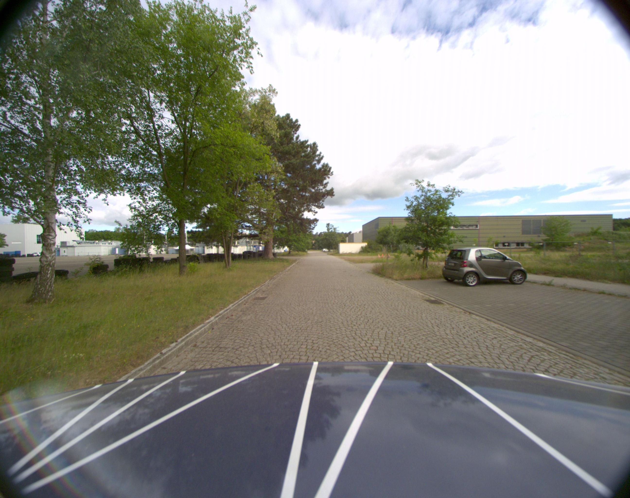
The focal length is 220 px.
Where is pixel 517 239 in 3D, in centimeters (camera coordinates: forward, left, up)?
(6403, -5821, 336)

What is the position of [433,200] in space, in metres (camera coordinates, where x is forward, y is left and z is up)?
(13.27, -7.04, 3.04)

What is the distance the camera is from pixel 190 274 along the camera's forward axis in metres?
10.4

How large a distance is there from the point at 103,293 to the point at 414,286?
11469 mm

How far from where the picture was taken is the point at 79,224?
766cm

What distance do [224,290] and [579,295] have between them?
11.9 meters

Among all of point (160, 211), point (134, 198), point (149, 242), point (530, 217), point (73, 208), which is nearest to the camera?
point (73, 208)

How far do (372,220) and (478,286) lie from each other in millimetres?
65009

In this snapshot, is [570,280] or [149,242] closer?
[570,280]

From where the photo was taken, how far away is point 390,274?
40.2ft

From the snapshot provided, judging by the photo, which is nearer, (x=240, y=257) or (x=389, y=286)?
(x=389, y=286)

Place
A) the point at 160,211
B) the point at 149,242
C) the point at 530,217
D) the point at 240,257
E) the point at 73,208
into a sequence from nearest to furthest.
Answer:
the point at 73,208 < the point at 160,211 < the point at 149,242 < the point at 240,257 < the point at 530,217

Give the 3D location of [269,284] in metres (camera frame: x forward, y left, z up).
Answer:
(10.38, 2.18, -1.55)

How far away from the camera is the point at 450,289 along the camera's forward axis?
910 centimetres

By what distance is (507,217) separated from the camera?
6394cm

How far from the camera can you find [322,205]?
27.5m

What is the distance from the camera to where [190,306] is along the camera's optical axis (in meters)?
5.62

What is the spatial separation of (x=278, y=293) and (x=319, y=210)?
63.3 ft

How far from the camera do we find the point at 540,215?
210 ft

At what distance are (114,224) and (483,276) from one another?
17720mm

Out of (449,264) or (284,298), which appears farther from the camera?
(449,264)

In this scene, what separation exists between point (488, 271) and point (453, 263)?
1.23 m

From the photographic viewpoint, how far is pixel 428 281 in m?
11.1
